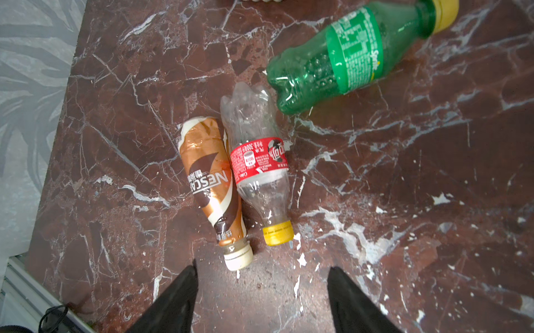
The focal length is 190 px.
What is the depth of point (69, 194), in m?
0.391
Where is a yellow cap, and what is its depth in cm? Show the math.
Position in the image: (279, 234)
Endpoints: (264, 238), (293, 230)
Apparent size = √((293 − 264)² + (238 − 230)²) = 30 px
Real size ≈ 2.8 cm
Distance from the camera = focal length × real size / apparent size = 190 × 2.8 / 30 = 17.7 cm
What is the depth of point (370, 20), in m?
0.151
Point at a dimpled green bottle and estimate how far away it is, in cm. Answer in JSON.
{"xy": [353, 53], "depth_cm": 15.7}
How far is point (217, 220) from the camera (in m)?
0.206
